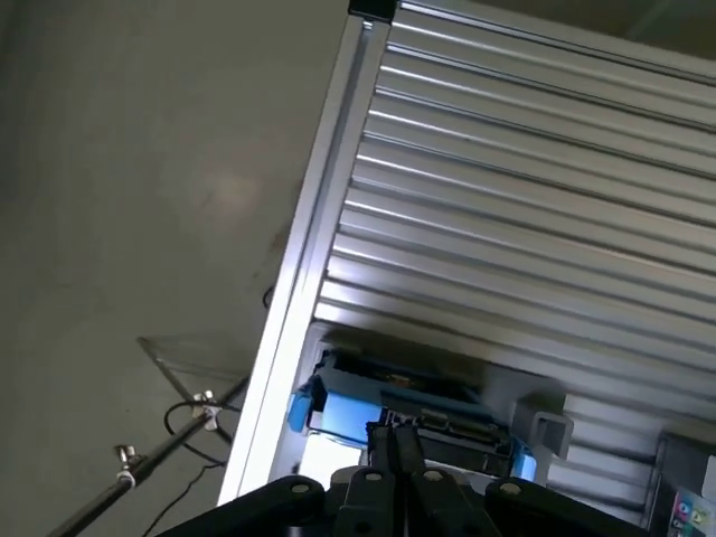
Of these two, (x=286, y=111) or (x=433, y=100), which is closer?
(x=433, y=100)

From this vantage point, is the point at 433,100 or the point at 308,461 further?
the point at 433,100

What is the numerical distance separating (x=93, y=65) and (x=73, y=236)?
19.46 inches

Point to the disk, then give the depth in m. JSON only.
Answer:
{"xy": [337, 453], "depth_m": 0.337}

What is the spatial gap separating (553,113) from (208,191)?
1036 mm

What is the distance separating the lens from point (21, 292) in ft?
3.995

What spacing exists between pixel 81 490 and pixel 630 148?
1.473m

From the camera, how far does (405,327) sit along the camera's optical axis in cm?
36.3

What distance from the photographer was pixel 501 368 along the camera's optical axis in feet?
1.172

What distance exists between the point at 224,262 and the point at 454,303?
957 millimetres

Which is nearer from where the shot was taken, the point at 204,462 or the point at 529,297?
the point at 529,297

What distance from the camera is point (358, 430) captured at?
202 millimetres

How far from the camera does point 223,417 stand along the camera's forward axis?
102.4 cm

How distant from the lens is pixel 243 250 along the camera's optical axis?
121.1 centimetres

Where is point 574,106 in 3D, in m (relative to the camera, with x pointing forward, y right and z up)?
(0.369, 0.184, 0.141)

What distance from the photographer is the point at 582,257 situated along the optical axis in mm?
365

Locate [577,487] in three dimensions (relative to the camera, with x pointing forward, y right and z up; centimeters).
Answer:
(35.8, 18.1, -17.5)

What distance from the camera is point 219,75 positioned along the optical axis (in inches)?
48.80
